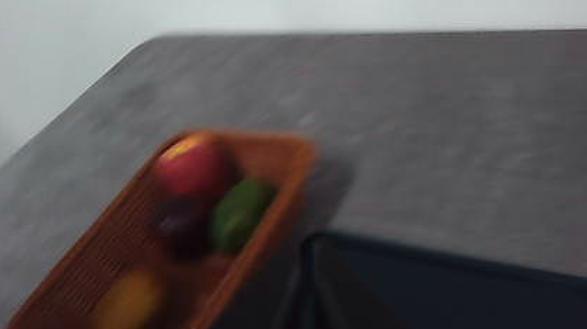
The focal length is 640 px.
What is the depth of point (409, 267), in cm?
55.1
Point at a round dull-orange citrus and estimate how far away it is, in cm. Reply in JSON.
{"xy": [128, 305], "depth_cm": 53.9}
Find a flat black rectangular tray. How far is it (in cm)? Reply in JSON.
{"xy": [478, 326], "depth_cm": 48.9}
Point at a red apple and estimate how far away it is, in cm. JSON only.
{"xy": [194, 167], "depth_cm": 63.9}
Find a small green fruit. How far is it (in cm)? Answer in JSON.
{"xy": [238, 215], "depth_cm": 58.3}
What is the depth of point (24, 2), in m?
1.16
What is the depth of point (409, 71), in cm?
79.7
